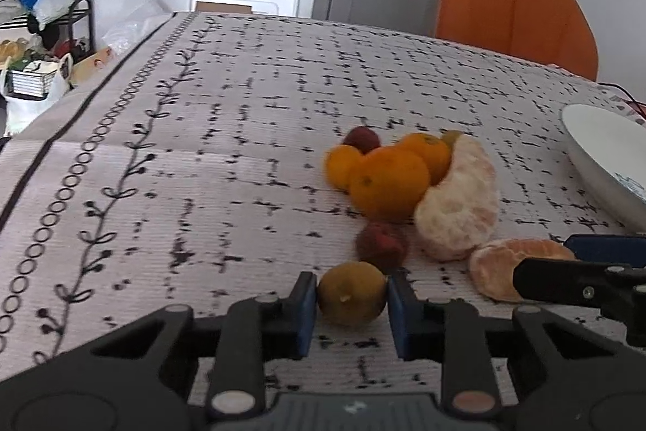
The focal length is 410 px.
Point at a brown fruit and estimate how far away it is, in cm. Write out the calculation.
Position in the image: (352, 301)
Edges: (349, 327), (353, 261)
Span in the image = √((353 − 349)² + (327 − 261)²) = 66 px
Real span ≈ 2.4 cm
Distance from the camera = focal length × real span / span in the image = 410 × 2.4 / 66 = 14.9 cm
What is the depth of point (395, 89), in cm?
36.6
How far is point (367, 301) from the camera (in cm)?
13.9
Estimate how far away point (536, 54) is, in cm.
87.5
